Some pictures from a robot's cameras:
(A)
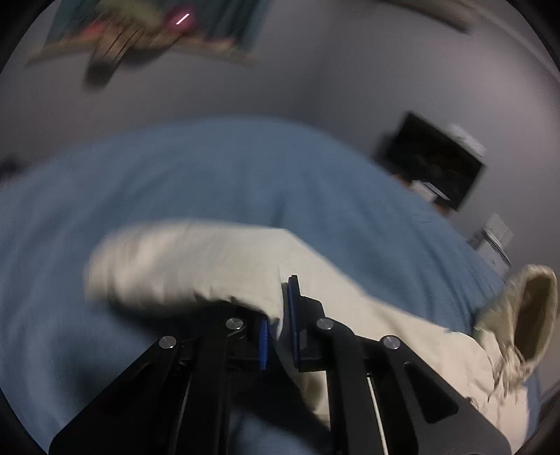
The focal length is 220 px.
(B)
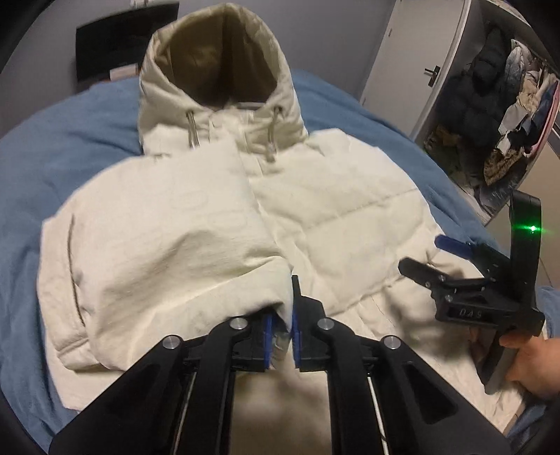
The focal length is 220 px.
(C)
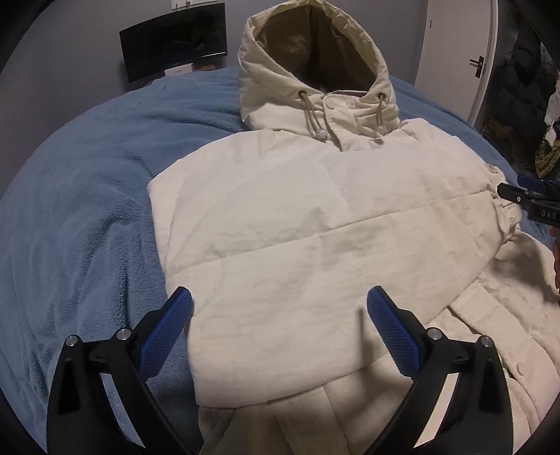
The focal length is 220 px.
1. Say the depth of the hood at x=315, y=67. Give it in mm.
345 mm
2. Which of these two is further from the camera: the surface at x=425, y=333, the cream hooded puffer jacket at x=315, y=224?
the cream hooded puffer jacket at x=315, y=224
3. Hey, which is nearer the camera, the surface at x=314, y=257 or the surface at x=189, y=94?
the surface at x=314, y=257
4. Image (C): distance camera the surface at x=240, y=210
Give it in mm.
147 mm
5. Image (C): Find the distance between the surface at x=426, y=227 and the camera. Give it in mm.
152 mm
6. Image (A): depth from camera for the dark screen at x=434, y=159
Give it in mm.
1225 mm
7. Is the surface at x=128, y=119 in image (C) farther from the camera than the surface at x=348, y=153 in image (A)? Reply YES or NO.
NO
